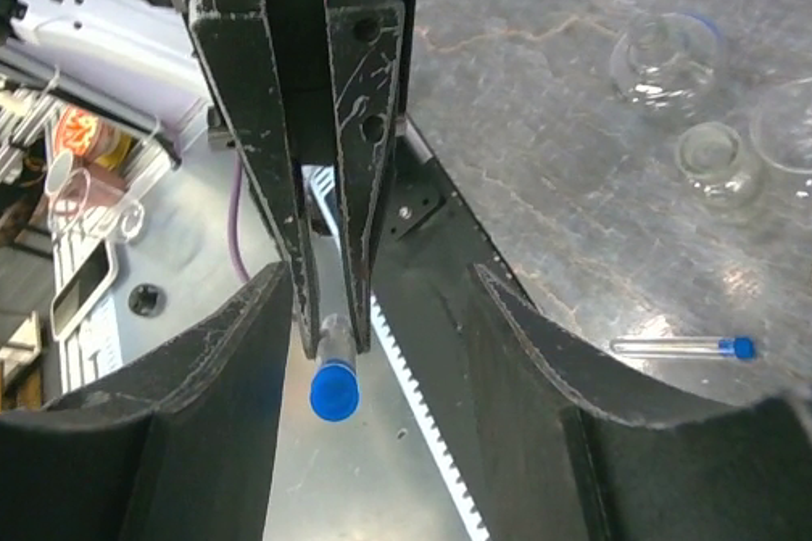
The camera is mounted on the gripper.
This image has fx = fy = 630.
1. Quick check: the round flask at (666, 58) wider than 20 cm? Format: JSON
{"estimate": false}
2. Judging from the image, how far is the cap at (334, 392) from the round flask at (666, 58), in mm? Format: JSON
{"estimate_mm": 411}
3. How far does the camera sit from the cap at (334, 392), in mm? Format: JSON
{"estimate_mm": 163}
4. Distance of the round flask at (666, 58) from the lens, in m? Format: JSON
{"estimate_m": 0.472}
